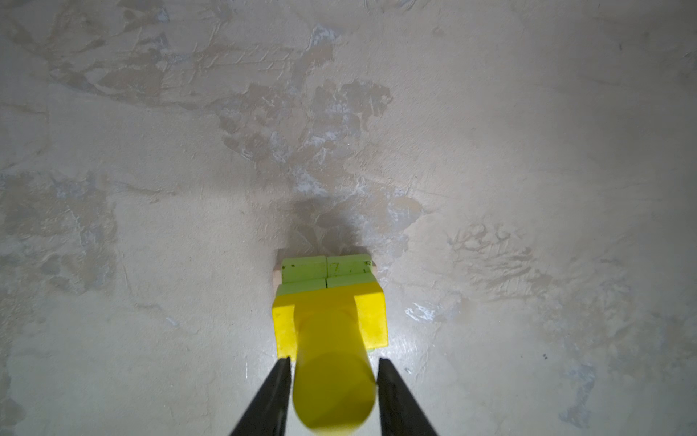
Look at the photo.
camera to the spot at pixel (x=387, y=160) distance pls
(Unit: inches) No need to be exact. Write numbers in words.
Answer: Seven inches
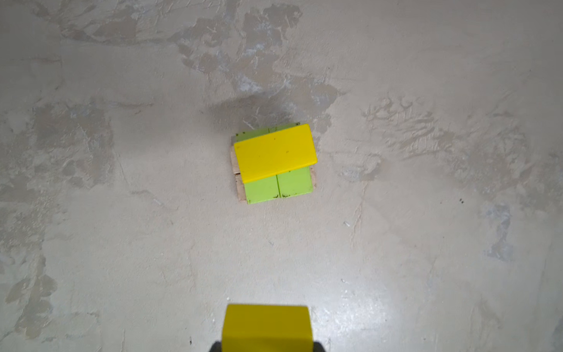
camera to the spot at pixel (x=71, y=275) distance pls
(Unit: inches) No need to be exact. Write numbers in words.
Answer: Nine inches
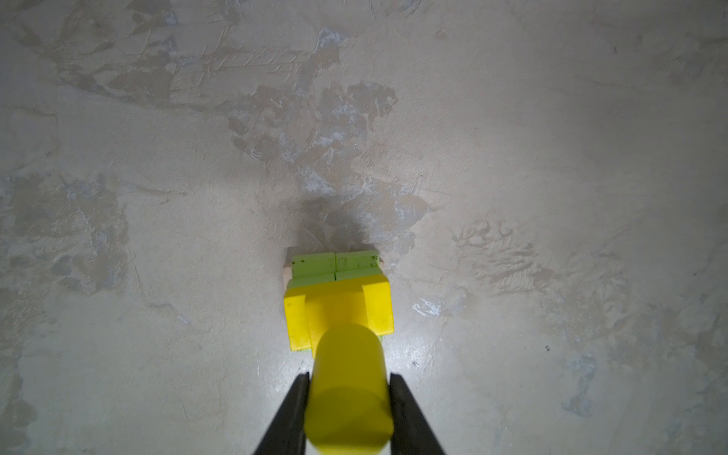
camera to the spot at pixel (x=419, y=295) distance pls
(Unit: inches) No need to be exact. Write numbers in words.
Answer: Eight inches
